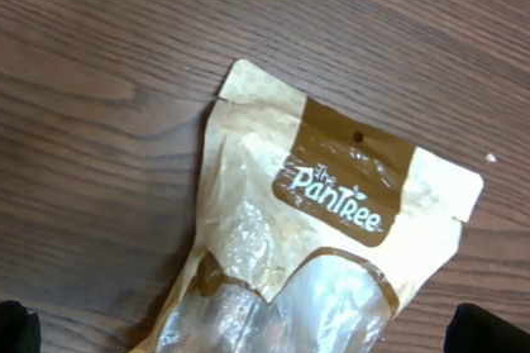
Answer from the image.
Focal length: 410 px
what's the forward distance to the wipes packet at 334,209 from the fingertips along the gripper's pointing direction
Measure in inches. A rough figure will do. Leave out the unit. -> 5
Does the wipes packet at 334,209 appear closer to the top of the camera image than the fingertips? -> yes
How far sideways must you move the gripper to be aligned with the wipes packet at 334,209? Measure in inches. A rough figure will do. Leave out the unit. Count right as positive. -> +2
